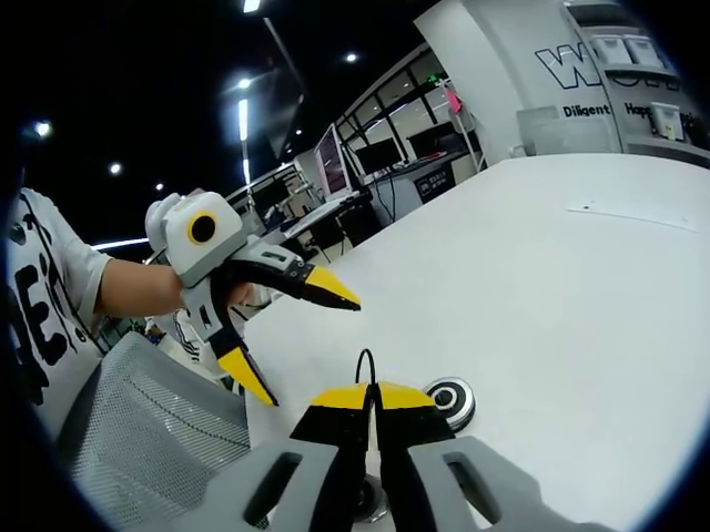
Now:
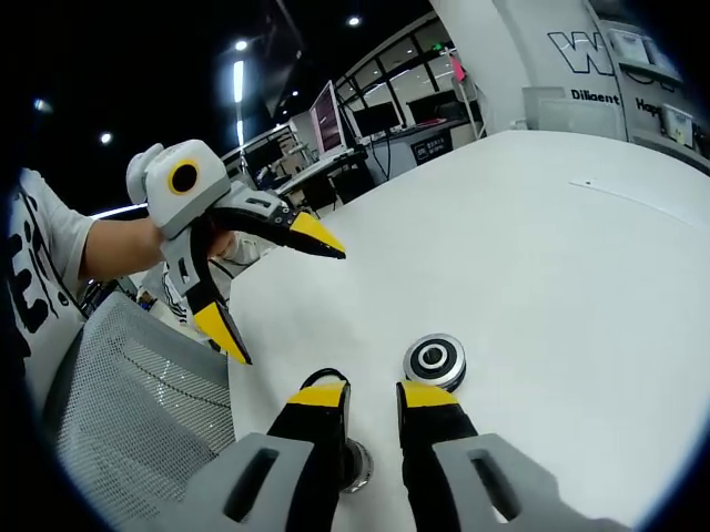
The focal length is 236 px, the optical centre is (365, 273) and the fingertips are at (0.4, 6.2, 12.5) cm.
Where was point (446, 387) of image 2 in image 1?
[457, 425]
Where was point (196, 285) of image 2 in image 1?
[219, 332]
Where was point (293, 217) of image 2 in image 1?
[308, 271]
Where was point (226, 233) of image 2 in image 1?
[244, 284]
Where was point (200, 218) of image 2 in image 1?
[218, 269]
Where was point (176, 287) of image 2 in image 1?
[198, 332]
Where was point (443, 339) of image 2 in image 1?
[453, 382]
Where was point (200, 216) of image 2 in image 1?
[218, 267]
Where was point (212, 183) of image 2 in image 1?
[229, 235]
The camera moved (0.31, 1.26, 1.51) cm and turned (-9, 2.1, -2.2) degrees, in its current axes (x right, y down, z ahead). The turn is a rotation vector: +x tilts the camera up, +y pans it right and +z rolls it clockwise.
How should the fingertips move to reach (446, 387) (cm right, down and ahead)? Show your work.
Same point in image 1: (457, 425)
Lens distortion: too large to triangulate
Estimated depth ≈ 12.8 cm
Right of the camera ≈ 5.0 cm
Down from the camera ≈ 7.1 cm
From the fingertips = (right, down, depth) - fingertips = (5.0, 7.1, 12.8) - (0.4, 6.2, 12.5) = (4.6, 0.9, 0.3) cm
Between the fingers? maybe
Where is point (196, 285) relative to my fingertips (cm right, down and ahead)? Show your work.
Same point in image 1: (219, 332)
Lens distortion: too large to triangulate
Estimated depth ≈ 14.1 cm
Right of the camera ≈ -12.4 cm
Down from the camera ≈ 0.9 cm
From the fingertips = (right, down, depth) - fingertips = (-12.4, 0.9, 14.1) - (0.4, 6.2, 12.5) = (-12.8, -5.3, 1.6) cm
Between the fingers? no
